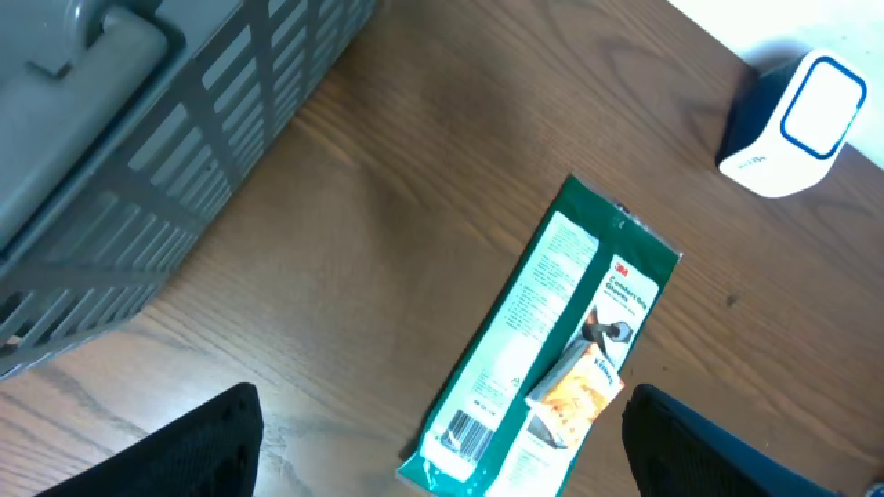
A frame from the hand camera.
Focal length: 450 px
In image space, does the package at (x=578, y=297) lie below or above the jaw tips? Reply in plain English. In the picture, the package at (x=578, y=297) is above the jaw tips.
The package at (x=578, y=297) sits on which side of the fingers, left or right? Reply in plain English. Relative to the end effector, the package at (x=578, y=297) falls on the right.
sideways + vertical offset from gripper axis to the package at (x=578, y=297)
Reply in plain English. To line the gripper up with the package at (x=578, y=297) in its own frame, it should move 11.9 cm right and 14.4 cm down.
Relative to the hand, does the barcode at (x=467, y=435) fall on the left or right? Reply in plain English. To bring the tool in line with the barcode at (x=467, y=435), nudge it right.
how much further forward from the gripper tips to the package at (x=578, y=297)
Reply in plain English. The along-axis distance from the fingertips to the package at (x=578, y=297) works out to 27.3 cm.
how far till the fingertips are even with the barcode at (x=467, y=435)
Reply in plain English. Along where the gripper points, the separation between its tips and the barcode at (x=467, y=435) is 18.7 cm.
